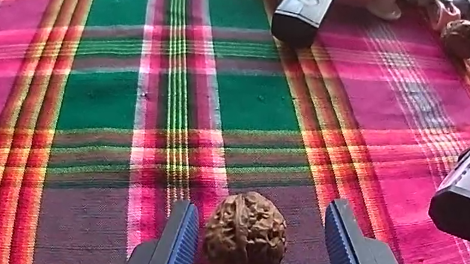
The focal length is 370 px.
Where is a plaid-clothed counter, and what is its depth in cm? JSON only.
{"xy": [166, 80], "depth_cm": 17.8}
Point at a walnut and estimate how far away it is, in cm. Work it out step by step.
Position in the image: (245, 234)
Edge pixels: (209, 218), (284, 255)
Span in pixels = sqrt((284 - 209)**2 + (255 - 218)**2) = 84 px
Real span ~ 2.7 cm
Depth = focal length * real span / span in pixels = 370 * 2.7 / 84 = 11.9 cm
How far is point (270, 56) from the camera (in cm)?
20.4
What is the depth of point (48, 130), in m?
0.15
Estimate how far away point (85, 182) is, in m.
0.14
